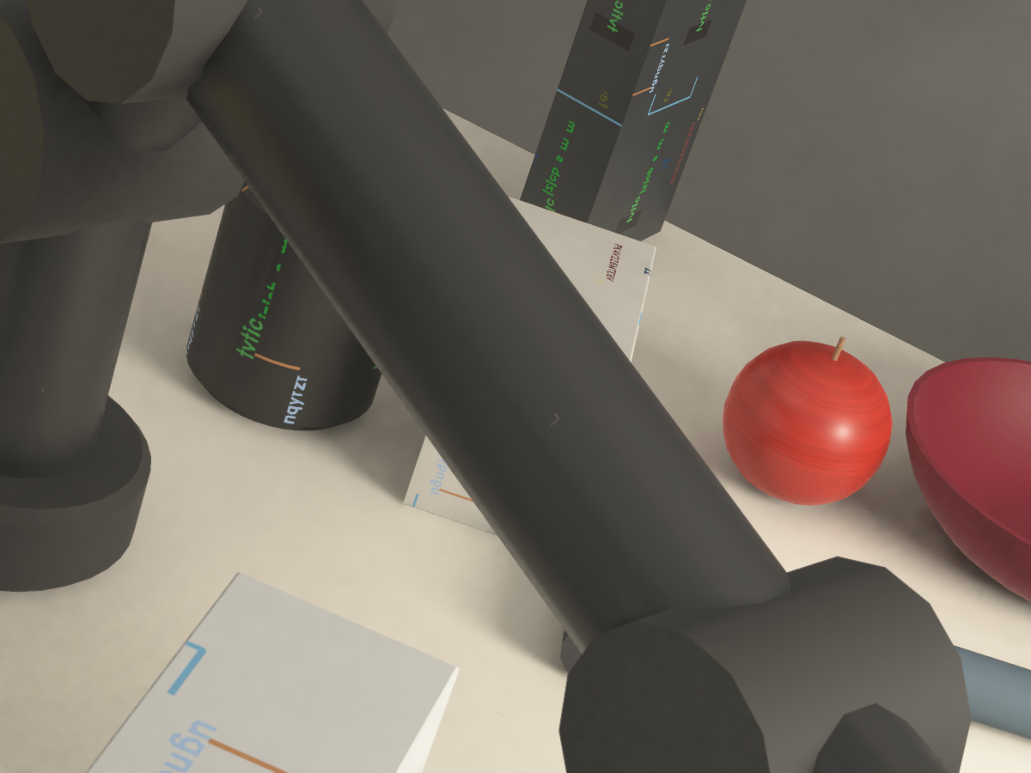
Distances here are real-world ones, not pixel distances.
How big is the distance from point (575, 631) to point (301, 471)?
29.4 cm

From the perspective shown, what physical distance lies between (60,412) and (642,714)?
0.871 ft

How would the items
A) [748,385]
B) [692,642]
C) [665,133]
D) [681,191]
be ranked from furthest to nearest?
1. [681,191]
2. [665,133]
3. [748,385]
4. [692,642]

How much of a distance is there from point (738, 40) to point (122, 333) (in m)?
0.611

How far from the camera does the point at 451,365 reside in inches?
27.19

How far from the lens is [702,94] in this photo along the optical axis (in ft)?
3.869

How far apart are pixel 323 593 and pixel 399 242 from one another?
0.782ft

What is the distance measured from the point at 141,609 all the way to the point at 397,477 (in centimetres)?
14.6

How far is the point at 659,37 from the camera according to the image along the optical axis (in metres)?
1.102

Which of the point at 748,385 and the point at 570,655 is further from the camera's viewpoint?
the point at 748,385

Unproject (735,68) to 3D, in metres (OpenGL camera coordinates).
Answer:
(0.119, 0.173, -1.386)

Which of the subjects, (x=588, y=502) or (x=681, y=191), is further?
(x=681, y=191)

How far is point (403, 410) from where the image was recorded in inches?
40.25

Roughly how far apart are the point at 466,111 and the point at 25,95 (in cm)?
72.5

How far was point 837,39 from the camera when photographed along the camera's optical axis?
53.31 inches

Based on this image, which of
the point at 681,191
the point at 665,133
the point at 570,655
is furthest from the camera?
the point at 681,191

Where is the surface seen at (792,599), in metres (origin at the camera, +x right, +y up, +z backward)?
(0.073, -0.056, -0.674)

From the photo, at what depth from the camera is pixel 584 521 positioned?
67.6cm

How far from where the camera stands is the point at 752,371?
1.032m

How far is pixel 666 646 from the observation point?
2.139ft

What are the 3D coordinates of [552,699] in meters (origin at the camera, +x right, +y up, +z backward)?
(0.013, -0.110, -0.891)

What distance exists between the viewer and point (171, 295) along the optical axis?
3.423 feet
